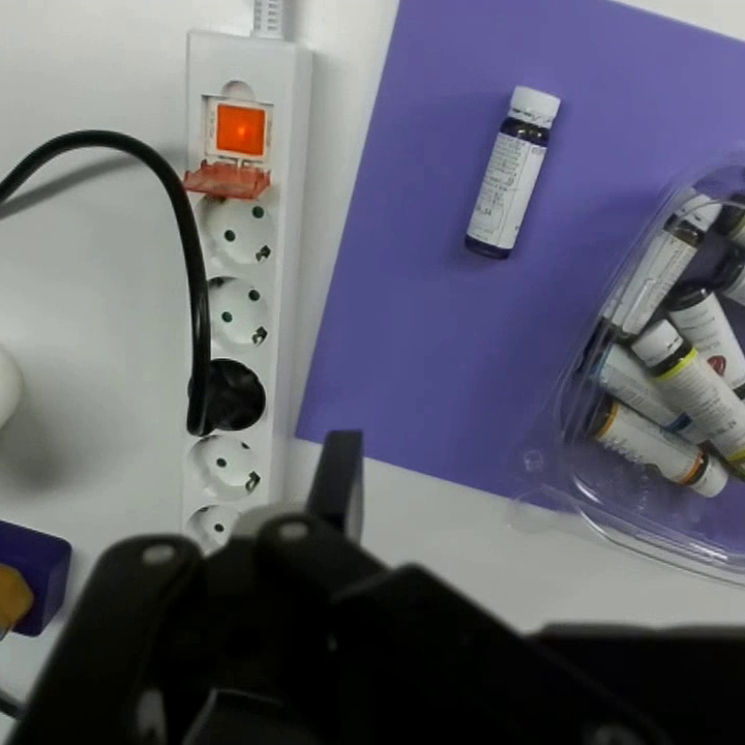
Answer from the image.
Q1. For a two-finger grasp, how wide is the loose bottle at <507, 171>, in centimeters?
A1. Approximately 2.4 cm.

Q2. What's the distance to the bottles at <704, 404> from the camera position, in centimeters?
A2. It's roughly 37.3 cm from the lens.

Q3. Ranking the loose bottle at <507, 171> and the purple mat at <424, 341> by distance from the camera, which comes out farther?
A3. The purple mat is further.

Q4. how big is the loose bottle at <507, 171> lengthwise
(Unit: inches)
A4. It comes to about 3.0 in.

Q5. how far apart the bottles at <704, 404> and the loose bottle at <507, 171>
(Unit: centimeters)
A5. Somewhere around 14.9 cm.

